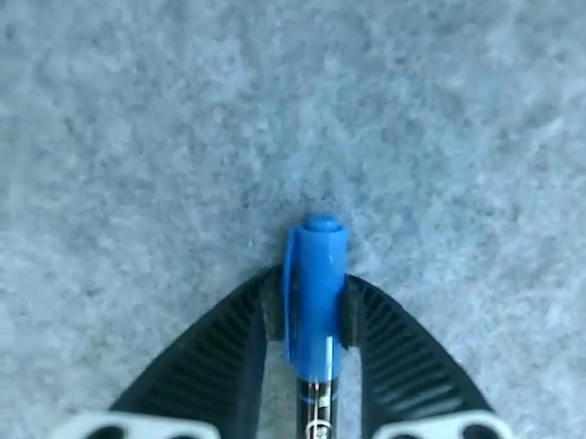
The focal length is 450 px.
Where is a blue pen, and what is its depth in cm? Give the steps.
Pixel: (316, 249)
Edge pixels: (285, 326), (340, 328)
Size in pixels = √((340 - 285)² + (328 - 326)²) = 55 px
Real size ≈ 1.4 cm
Depth = focal length · real size / size in pixels = 450 · 1.4 / 55 = 11.5 cm
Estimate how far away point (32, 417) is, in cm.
12.6
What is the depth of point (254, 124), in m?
0.109
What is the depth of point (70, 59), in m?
0.103
